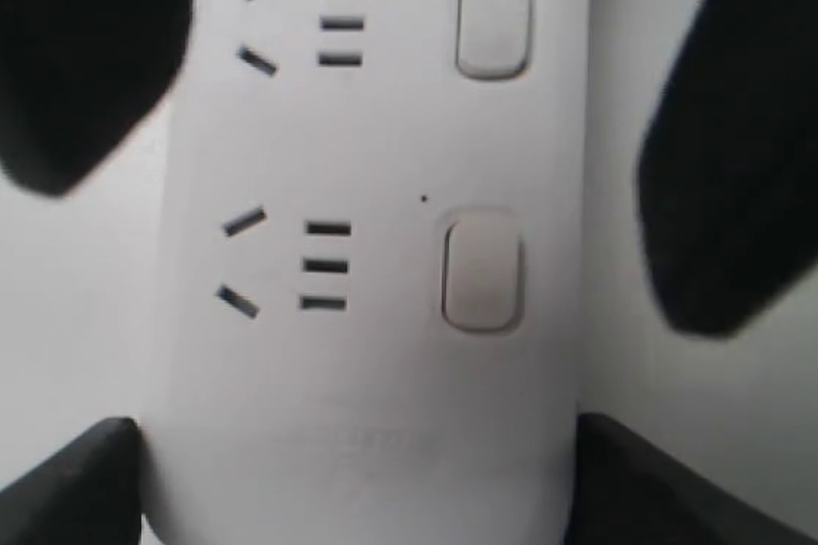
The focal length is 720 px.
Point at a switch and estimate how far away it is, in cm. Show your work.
Location: (495, 18)
Endpoints: (460, 31), (530, 35)
Size in the image = √((530 − 460)² + (35 − 31)²) = 70 px
Physical size ≈ 1.1 cm
Depth = focal length × physical size / size in the image = 720 × 1.1 / 70 = 11.3 cm
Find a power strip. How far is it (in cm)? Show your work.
Location: (359, 417)
Endpoints: (161, 280), (576, 293)
Size in the image = √((576 − 161)² + (293 − 280)²) = 415 px
Physical size ≈ 6.7 cm
Depth = focal length × physical size / size in the image = 720 × 6.7 / 415 = 11.6 cm
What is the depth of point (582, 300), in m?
0.139
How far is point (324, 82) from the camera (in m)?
0.122
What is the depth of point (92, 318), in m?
0.147
